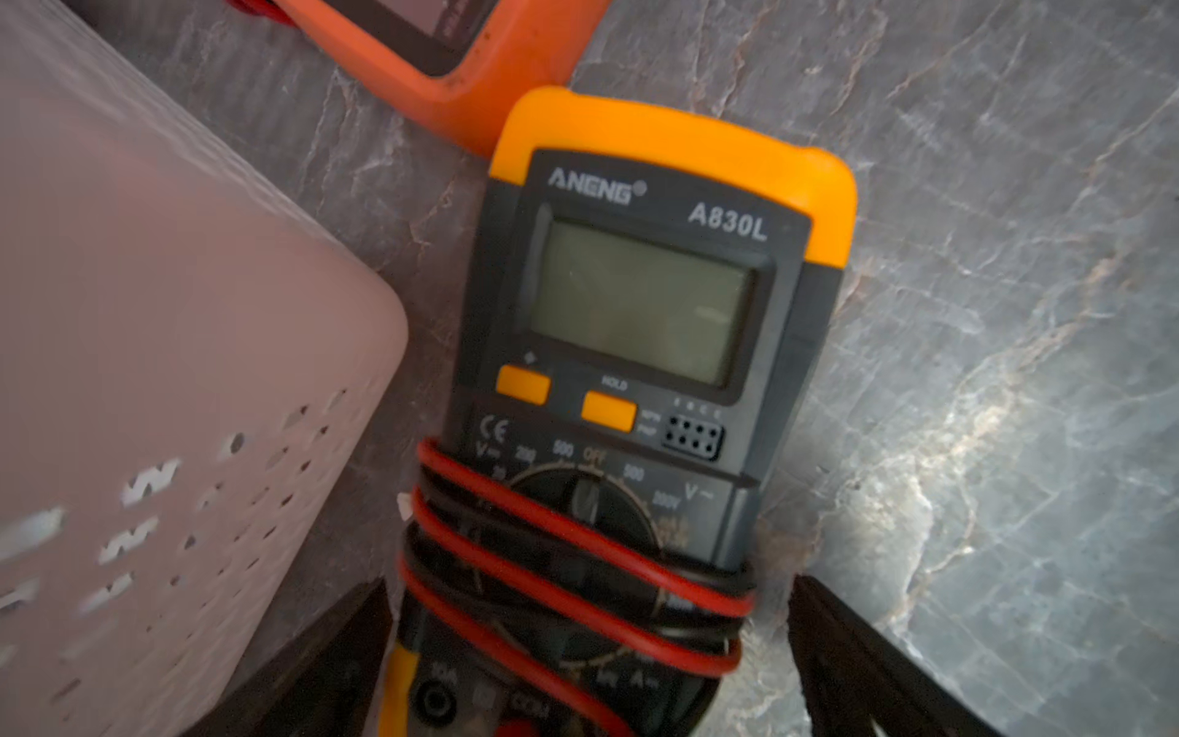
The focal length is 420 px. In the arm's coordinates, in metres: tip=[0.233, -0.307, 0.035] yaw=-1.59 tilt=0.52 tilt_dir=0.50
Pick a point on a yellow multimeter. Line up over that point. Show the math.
Yellow multimeter: at (665, 236)
Where the gripper would land: (585, 600)
Offset right in the image ~ 0.020 m
Offset up in the image ~ 0.072 m
Image right, in the arm's axes = (cos(yaw), sin(yaw)) = (cos(-1.59), sin(-1.59)) = (-0.019, -1.000)
Image up, in the arm's axes = (-sin(yaw), cos(yaw)) = (1.000, -0.019)
Move = offset right * image right + offset up * image up = 0.020 * (-0.019, -1.000) + 0.072 * (1.000, -0.019) = (0.072, -0.021) m
New position = tip + move = (0.233, -0.307) + (0.072, -0.021) = (0.305, -0.328) m
Length of the move = sqrt(0.072**2 + (-0.021)**2) = 0.075 m
Lined up to begin with (within 0.02 m)? 0.075 >= 0.02, so no
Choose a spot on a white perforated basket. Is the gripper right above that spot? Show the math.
White perforated basket: at (132, 311)
Where the gripper would land: (585, 600)
Offset right in the image ~ -0.049 m
Offset up in the image ~ 0.058 m
Image right, in the arm's axes = (cos(yaw), sin(yaw)) = (cos(-1.59), sin(-1.59)) = (-0.019, -1.000)
Image up, in the arm's axes = (-sin(yaw), cos(yaw)) = (1.000, -0.019)
Move = offset right * image right + offset up * image up = -0.049 * (-0.019, -1.000) + 0.058 * (1.000, -0.019) = (0.059, 0.048) m
New position = tip + move = (0.233, -0.307) + (0.059, 0.048) = (0.292, -0.259) m
Length of the move = sqrt(0.059**2 + 0.048**2) = 0.076 m
Lined up (within 0.02 m)? 0.076 >= 0.02, so no
